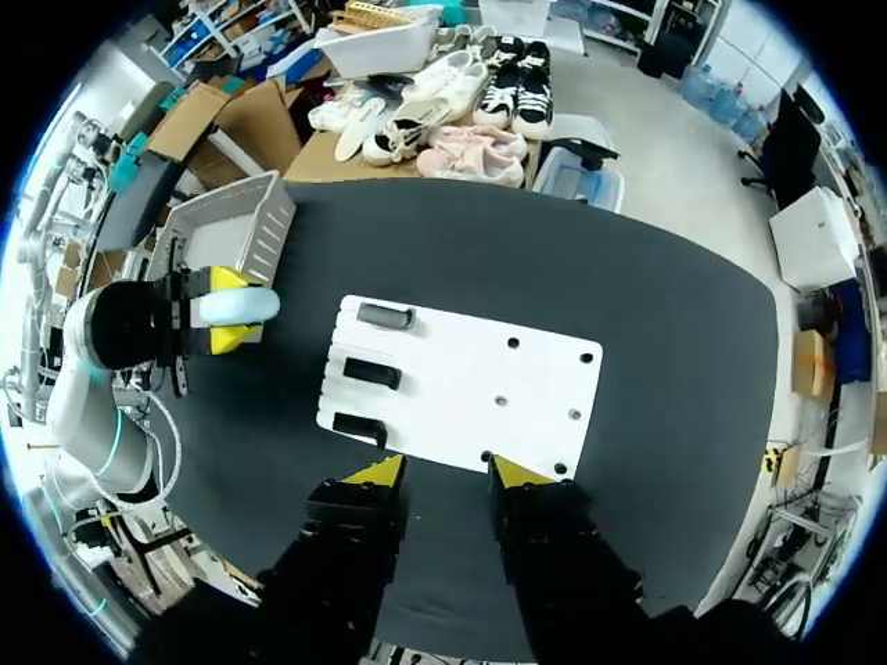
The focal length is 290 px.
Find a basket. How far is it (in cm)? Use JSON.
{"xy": [230, 229], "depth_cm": 38.7}
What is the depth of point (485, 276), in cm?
31.7
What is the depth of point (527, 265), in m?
0.31
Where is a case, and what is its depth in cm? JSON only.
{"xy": [241, 306], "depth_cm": 14.5}
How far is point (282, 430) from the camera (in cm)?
32.8
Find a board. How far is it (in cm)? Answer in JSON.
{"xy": [464, 387], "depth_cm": 29.8}
